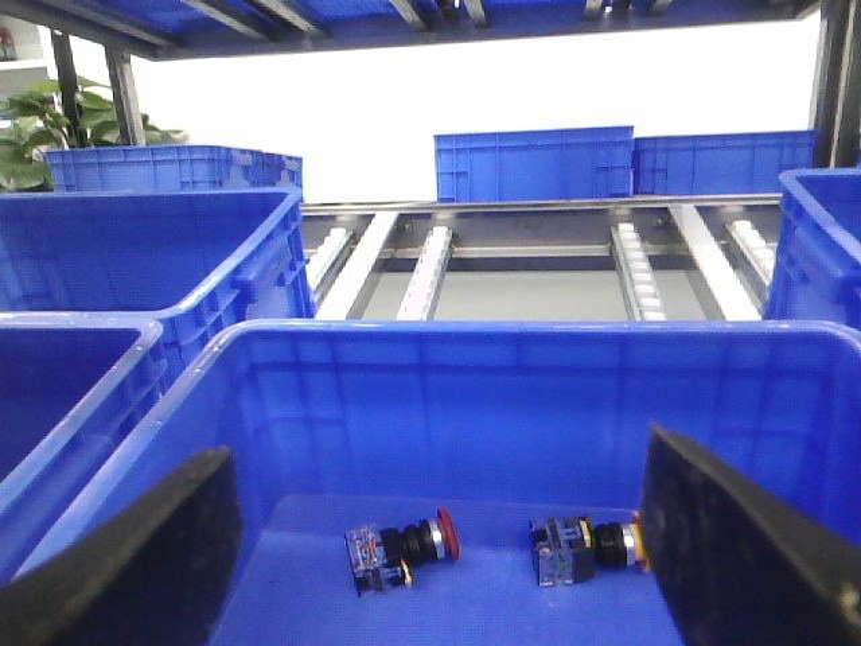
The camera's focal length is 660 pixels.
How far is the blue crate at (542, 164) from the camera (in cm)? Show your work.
Physical span ~ 41.9 cm
Edges: (437, 170), (630, 161)
Span in pixels = sqrt((630 - 437)**2 + (170 - 161)**2) = 193 px
Distance from the camera = focal length * physical span / span in pixels = 660 * 41.9 / 193 = 143.3 cm
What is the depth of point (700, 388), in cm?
45.4
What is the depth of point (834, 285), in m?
0.55
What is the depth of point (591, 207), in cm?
110.1
